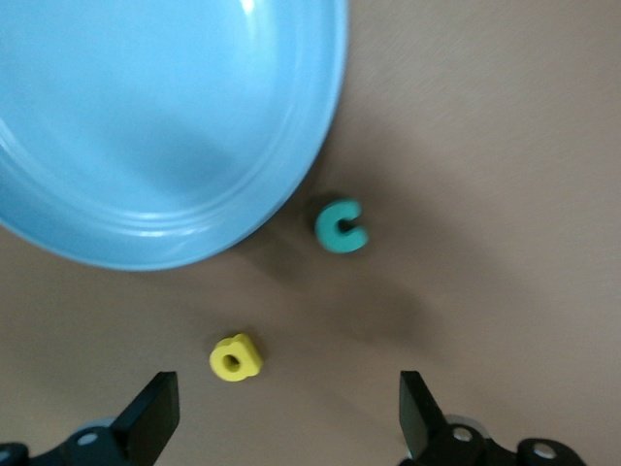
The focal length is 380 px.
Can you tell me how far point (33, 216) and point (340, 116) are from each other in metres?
0.15

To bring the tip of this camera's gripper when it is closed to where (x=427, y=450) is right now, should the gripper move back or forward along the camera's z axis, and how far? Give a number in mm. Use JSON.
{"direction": "back", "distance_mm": 67}

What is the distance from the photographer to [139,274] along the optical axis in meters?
0.21

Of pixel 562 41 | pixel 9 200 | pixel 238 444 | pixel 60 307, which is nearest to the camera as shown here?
pixel 562 41

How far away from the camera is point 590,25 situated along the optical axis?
0.15 m

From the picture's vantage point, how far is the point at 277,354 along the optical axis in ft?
0.70

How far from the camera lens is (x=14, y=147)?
18.0 centimetres

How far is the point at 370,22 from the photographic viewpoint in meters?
0.15

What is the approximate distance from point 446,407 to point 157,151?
206 millimetres

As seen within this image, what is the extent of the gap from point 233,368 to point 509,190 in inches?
6.73

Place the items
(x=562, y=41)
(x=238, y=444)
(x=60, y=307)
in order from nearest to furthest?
(x=562, y=41), (x=60, y=307), (x=238, y=444)

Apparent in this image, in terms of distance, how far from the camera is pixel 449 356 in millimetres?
202

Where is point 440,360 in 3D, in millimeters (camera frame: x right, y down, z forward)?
(69, 67, 203)

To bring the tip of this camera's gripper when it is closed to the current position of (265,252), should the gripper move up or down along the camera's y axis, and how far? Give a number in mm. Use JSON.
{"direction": "up", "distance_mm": 54}

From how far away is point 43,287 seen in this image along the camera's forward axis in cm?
21.6

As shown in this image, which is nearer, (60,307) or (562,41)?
(562,41)

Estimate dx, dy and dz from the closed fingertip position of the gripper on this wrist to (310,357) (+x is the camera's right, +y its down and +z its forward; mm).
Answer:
(9, 6, 47)

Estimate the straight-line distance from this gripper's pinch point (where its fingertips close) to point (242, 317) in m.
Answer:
0.06

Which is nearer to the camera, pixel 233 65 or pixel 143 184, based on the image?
pixel 233 65

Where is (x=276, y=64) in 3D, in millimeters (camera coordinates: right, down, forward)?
(-16, -73, 158)

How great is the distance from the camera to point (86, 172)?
0.18 metres

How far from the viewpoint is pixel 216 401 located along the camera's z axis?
9.05 inches

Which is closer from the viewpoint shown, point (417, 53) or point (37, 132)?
point (417, 53)

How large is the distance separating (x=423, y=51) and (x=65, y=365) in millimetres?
267

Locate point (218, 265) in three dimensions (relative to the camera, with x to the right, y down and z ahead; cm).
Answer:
(-5.0, 1.5, 19.9)

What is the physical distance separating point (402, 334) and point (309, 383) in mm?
63

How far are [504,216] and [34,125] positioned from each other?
22.7cm
